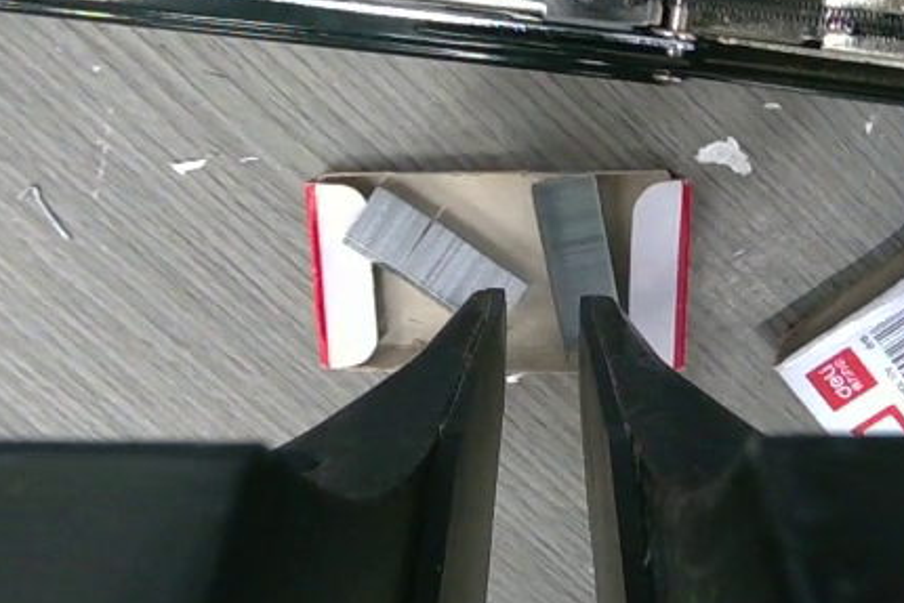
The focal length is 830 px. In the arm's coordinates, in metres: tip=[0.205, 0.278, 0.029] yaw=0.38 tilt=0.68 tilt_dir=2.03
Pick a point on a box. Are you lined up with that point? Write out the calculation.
Box: at (486, 209)
Going straight down, the gripper lands at: (545, 288)
Error right in the image ≈ -0.012 m
Error up in the image ≈ 0.016 m
Image right, in the arm's axes = (cos(yaw), sin(yaw)) = (cos(0.38), sin(0.38)) = (0.929, 0.371)
Image up, in the arm's axes = (-sin(yaw), cos(yaw)) = (-0.371, 0.929)
Move = error right × image right + error up × image up = -0.012 × (0.929, 0.371) + 0.016 × (-0.371, 0.929) = (-0.017, 0.010) m
New position = tip + move = (0.205, 0.278) + (-0.017, 0.010) = (0.188, 0.288) m
Distance to move = √((-0.017)² + 0.010²) = 0.01972 m
Lined up (within 0.02 m)? 0.01972 < 0.02, so yes
